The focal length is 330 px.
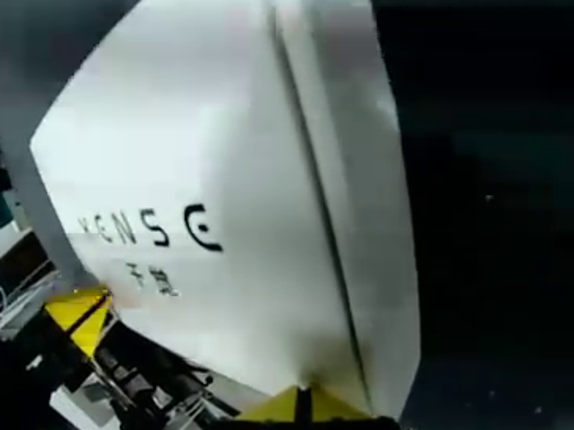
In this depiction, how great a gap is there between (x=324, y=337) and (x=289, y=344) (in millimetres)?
16

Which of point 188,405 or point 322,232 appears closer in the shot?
point 322,232

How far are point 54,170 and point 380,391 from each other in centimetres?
18.6

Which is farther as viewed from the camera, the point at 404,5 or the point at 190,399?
the point at 190,399

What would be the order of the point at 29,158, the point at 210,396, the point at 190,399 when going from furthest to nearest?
the point at 210,396 → the point at 190,399 → the point at 29,158

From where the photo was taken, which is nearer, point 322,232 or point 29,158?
point 322,232

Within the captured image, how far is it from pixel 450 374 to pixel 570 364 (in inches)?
2.03

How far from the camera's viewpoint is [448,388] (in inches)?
4.53

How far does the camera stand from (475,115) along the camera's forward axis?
2.79 inches

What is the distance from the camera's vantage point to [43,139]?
143 mm

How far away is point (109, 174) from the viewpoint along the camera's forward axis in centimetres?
10.9

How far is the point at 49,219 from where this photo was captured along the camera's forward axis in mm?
372

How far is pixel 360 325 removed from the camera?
7.5cm

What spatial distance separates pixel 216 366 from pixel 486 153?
0.134 m

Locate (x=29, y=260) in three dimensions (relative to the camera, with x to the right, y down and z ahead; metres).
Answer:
(-1.608, 0.218, 1.582)

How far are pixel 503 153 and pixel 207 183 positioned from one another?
7.5 centimetres

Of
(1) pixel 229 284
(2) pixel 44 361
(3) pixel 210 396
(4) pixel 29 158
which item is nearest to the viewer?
(1) pixel 229 284

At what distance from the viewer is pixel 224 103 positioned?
65 mm

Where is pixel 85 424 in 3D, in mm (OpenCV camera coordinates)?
(-2110, 2044, 2403)

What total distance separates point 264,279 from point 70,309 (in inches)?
6.40

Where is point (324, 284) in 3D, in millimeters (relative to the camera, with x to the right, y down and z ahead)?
(8, 16, 73)

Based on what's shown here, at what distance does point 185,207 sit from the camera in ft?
0.293

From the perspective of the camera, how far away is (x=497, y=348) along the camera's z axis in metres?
0.093
